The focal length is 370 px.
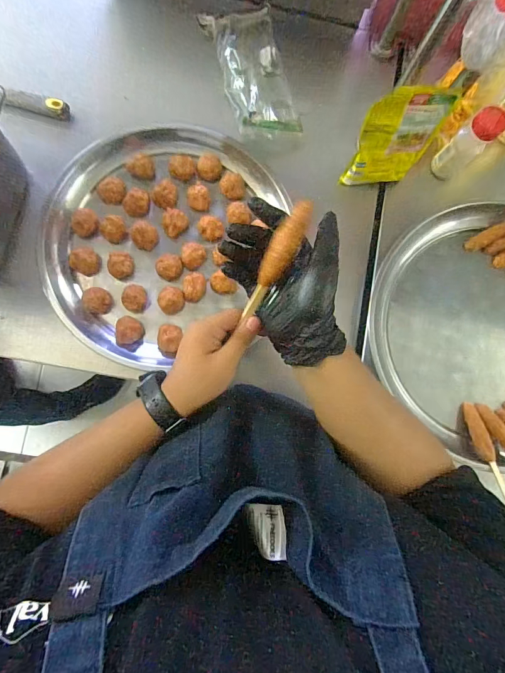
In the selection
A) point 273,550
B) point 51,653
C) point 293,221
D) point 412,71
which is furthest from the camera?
point 412,71

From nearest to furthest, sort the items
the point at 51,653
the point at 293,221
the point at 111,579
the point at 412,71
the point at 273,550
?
the point at 51,653, the point at 111,579, the point at 273,550, the point at 293,221, the point at 412,71

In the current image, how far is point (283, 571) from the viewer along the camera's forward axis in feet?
0.723

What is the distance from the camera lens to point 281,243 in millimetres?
335

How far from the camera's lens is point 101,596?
0.194 meters

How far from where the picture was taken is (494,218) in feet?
2.074

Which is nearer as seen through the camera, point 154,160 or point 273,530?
point 273,530

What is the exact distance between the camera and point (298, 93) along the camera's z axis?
78.6cm

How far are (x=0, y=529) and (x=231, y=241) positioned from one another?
12.87 inches

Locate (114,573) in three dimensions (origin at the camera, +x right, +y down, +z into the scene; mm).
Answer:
(-77, 132, 206)

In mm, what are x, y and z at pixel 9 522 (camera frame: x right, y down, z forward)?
(-217, 167, 330)

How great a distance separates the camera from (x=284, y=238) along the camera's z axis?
33.4 centimetres

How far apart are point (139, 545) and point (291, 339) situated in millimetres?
208

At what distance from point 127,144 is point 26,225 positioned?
0.215 m

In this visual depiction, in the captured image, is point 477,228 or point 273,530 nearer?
point 273,530

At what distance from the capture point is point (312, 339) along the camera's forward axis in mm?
341

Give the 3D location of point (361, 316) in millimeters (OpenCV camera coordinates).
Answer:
(184, -33, 622)

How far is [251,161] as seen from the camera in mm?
618

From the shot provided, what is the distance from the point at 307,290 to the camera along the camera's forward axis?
13.28 inches

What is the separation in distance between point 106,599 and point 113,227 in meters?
0.509

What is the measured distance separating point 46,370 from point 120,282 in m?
1.012

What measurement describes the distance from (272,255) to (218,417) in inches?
6.44

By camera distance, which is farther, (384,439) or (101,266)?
(101,266)
